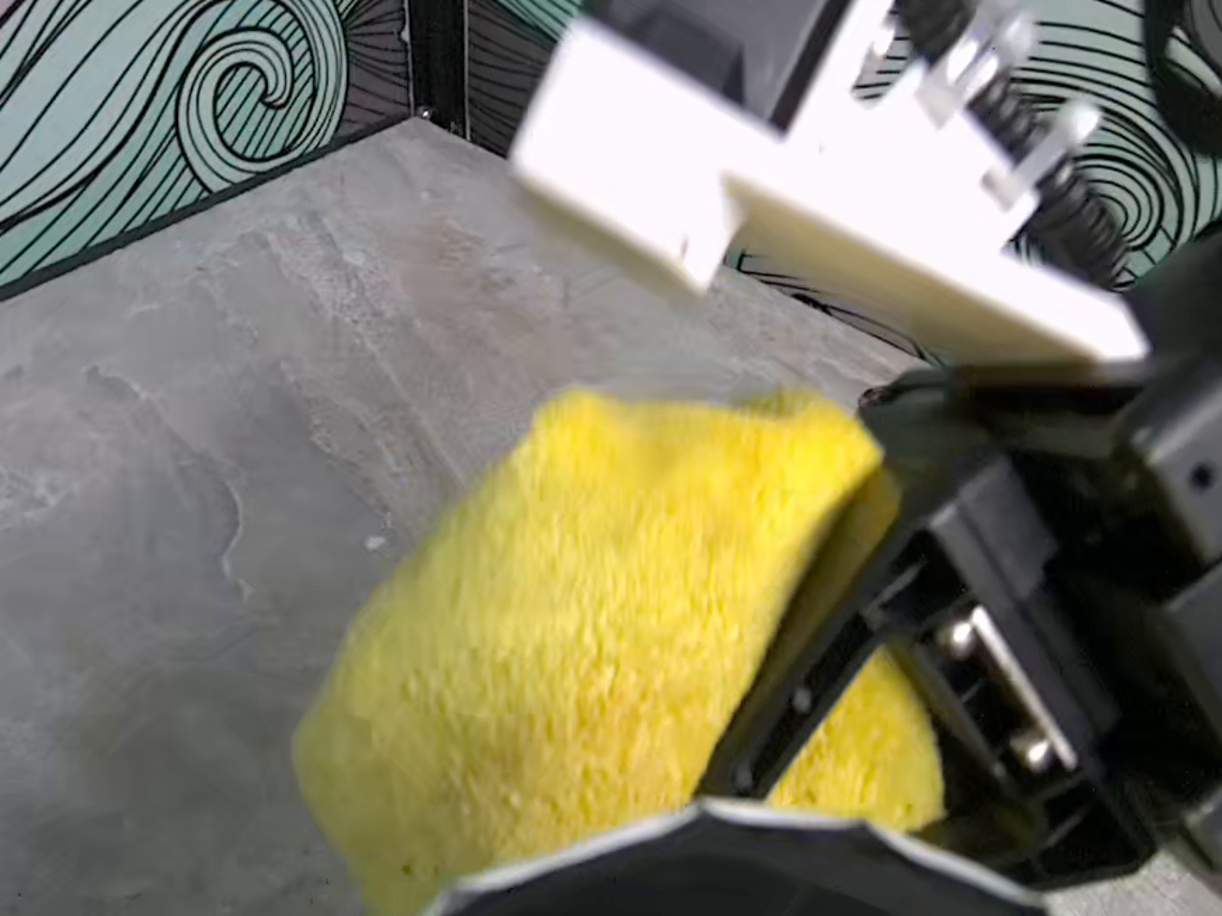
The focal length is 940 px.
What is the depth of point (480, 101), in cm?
73.3
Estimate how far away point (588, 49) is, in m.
0.12
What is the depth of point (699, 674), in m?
0.13
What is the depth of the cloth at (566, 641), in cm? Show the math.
Actual span ≈ 5.2 cm
Endpoints: (411, 556), (723, 728)
Span in the image = sqrt((723 - 411)^2 + (728 - 556)^2) = 356 px
Depth = focal length * actual span / span in the image = 940 * 5.2 / 356 = 13.7 cm
